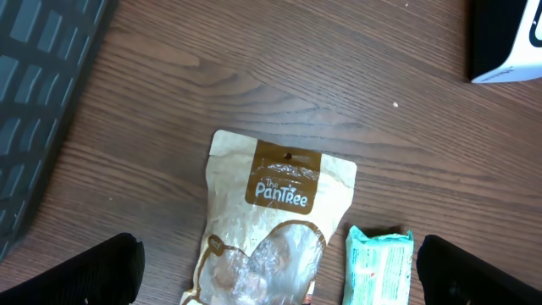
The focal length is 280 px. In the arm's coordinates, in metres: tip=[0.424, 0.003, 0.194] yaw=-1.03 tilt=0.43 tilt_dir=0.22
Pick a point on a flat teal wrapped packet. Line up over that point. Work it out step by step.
Flat teal wrapped packet: pixel (378, 263)
Spot straight below the gripper: (245, 179)
Offset right in the image ≈ 0.141 m
Offset up in the image ≈ -0.091 m
Image right, in the arm's axes = (cos(yaw), sin(yaw)) = (cos(-1.03), sin(-1.03)) = (0.515, -0.857)
Image up, in the arm's axes = (-sin(yaw), cos(yaw)) = (0.857, 0.515)
Move = offset right × image right + offset up × image up = 0.141 × (0.515, -0.857) + (-0.091) × (0.857, 0.515) = (-0.005, -0.168) m
Goal = tip + move = (0.424, 0.003) + (-0.005, -0.168) = (0.419, -0.165) m
Length of the move = √((-0.005)² + (-0.168)²) = 0.168 m
Lined up to begin with (within 0.02 m)? 0.168 ≥ 0.02, so no
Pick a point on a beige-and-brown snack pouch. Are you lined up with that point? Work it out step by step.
Beige-and-brown snack pouch: pixel (275, 221)
Spot straight below the gripper: (245, 179)
Offset right in the image ≈ 0.029 m
Offset up in the image ≈ -0.042 m
Image right, in the arm's axes = (cos(yaw), sin(yaw)) = (cos(-1.03), sin(-1.03)) = (0.515, -0.857)
Image up, in the arm's axes = (-sin(yaw), cos(yaw)) = (0.857, 0.515)
Move = offset right × image right + offset up × image up = 0.029 × (0.515, -0.857) + (-0.042) × (0.857, 0.515) = (-0.021, -0.046) m
Goal = tip + move = (0.424, 0.003) + (-0.021, -0.046) = (0.403, -0.043) m
Length of the move = √((-0.021)² + (-0.046)²) = 0.051 m
Lined up (within 0.02 m)? 0.051 ≥ 0.02, so no
